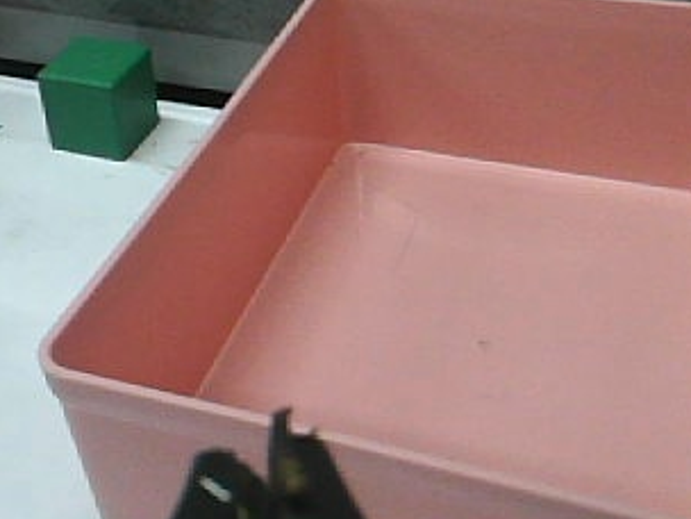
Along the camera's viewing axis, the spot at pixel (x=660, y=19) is 54.4 centimetres out.
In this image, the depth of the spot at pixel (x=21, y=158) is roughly 63.0 centimetres.
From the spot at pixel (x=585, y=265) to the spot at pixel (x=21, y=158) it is 31.7 centimetres.
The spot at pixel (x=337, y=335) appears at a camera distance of 50.6 centimetres.
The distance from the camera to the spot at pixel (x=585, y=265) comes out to 54.8 centimetres.
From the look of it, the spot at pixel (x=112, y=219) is 58.3 centimetres from the camera.
